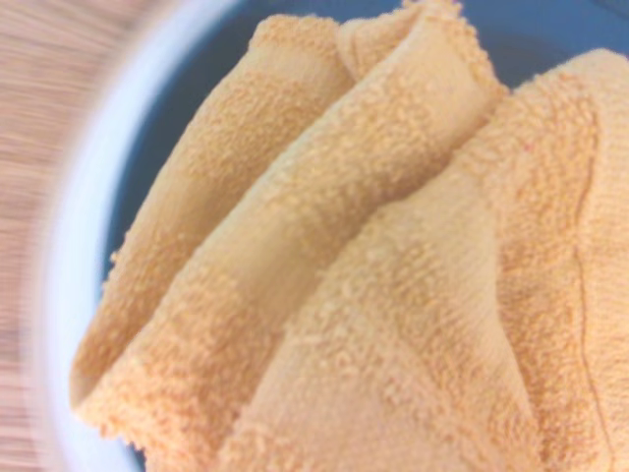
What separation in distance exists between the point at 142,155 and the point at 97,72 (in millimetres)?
36

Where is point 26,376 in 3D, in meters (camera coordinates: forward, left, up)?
(0.176, 0.088, -0.041)

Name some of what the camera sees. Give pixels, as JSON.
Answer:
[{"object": "towel", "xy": [372, 285]}]

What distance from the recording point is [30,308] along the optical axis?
0.586 feet

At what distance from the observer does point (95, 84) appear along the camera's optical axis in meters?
0.191

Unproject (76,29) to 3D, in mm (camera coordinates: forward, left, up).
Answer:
(193, 80, 68)

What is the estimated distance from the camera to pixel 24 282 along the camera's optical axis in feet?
0.589

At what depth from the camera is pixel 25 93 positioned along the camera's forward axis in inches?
7.50

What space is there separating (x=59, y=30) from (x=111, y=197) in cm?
6.1

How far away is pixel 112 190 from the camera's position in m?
0.179

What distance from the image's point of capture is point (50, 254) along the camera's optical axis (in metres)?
0.180

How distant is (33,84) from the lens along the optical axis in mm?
191

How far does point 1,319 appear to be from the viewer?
17.8cm

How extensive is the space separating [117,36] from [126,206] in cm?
5.9

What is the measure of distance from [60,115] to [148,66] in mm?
34
